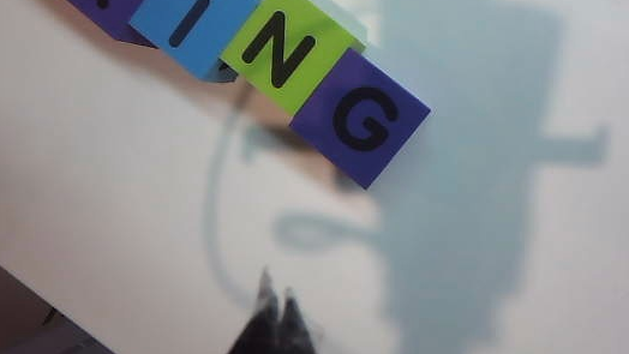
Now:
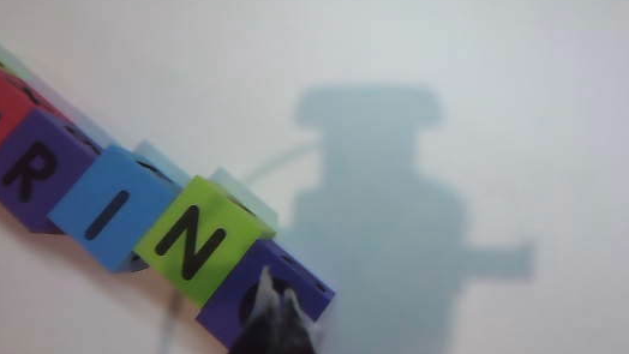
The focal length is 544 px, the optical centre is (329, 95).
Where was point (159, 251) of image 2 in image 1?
[246, 59]
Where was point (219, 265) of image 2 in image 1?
[309, 73]
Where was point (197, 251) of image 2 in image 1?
[286, 59]
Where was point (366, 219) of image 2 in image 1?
[465, 32]
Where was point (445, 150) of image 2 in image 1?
out of view
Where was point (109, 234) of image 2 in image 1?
[193, 42]
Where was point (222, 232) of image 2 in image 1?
[311, 39]
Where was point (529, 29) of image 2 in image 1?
out of view
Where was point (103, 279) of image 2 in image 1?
[190, 92]
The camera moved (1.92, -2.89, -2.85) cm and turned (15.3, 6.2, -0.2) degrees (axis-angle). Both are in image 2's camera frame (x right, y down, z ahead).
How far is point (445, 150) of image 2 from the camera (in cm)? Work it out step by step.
Match in image 1: out of view, so can't triangulate
Depth by eye ≈ 34.8 cm
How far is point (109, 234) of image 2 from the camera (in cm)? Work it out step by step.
Match in image 1: (193, 42)
Lens distortion: small
Corrected for the turn = (193, 42) rotated by (-15.3, -6.2, 0.2) degrees = (126, 189)
Disparity in y = 189 - 234 = -45 px
Pixels from centre = 189 - 95 = 94 px
Depth = (focal length · move down - pixels from centre · move ahead) / disparity = (544 · (-2.89) - 94 · (-2.85)) / (-45) = (-1572.16 - (-267.9)) / (-45) = -1304.26 / (-45) = 29.0 cm
